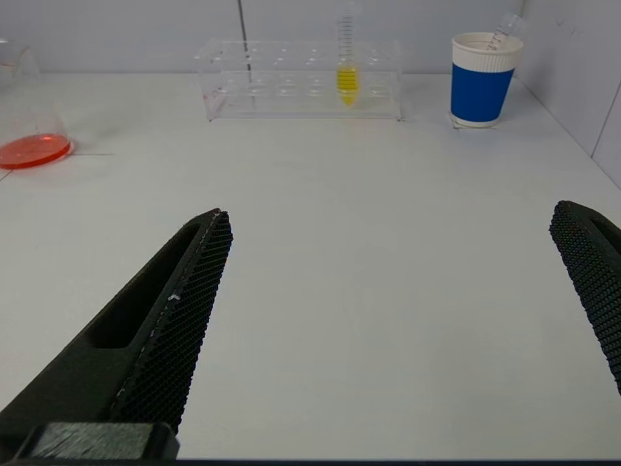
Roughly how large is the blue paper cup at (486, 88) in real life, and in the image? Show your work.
Real span ≈ 10.8 cm
Edge pixels: (485, 126), (488, 32)
Span in pixels = √((488 - 485)² + (126 - 32)²) = 94 px
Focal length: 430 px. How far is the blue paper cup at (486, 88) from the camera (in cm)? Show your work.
Distance from the camera = focal length · real span / span in pixels = 430 · 10.8 / 94 = 49.4 cm
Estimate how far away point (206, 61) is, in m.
0.51
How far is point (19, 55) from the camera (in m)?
0.38
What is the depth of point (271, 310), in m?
0.28
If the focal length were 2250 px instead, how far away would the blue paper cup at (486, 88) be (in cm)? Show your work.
Distance from the camera = focal length · real span / span in pixels = 2250 · 10.8 / 94 = 258.5 cm
